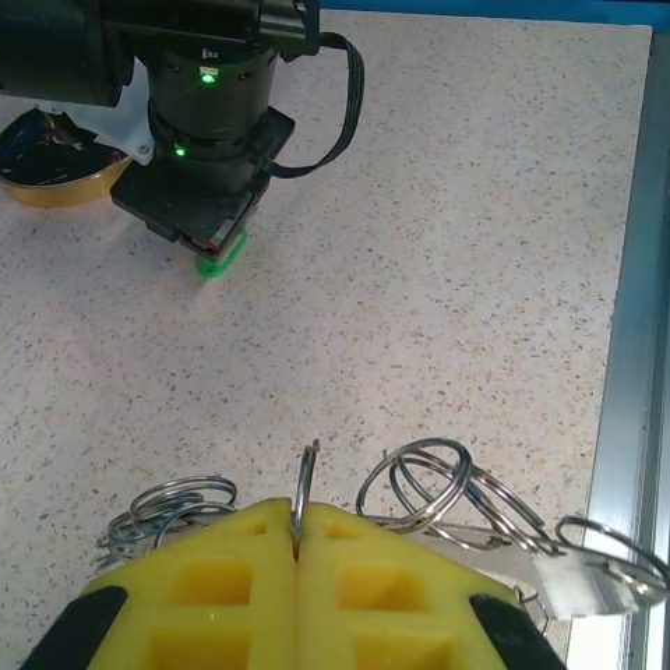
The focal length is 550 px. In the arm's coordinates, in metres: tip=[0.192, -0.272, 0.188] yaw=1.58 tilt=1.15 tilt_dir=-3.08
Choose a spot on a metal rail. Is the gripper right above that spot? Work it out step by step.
Metal rail: at (653, 351)
Spot straight below the gripper: (349, 669)
Error right in the image ~ 0.179 m
Error up in the image ~ 0.152 m
Image right, in the arm's axes = (cos(yaw), sin(yaw)) = (cos(1.58), sin(1.58)) = (-0.009, 1.000)
Image up, in the arm's axes = (-sin(yaw), cos(yaw)) = (-1.000, -0.009)
Move = error right * image right + error up * image up = 0.179 * (-0.009, 1.000) + 0.152 * (-1.000, -0.009) = (-0.154, 0.178) m
Target = tip + move = (0.192, -0.272) + (-0.154, 0.178) = (0.038, -0.094) m
Length of the move = sqrt((-0.154)**2 + 0.178**2) = 0.235 m
Lined up (within 0.02 m)? 0.235 >= 0.02, so no
